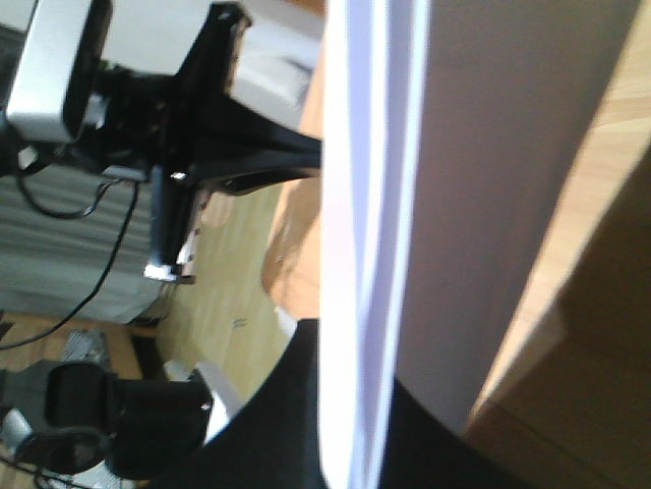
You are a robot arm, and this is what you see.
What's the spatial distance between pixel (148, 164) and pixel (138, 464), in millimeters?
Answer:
371 mm
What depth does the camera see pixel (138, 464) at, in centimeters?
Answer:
50.7 cm
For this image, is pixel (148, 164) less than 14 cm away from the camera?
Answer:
no
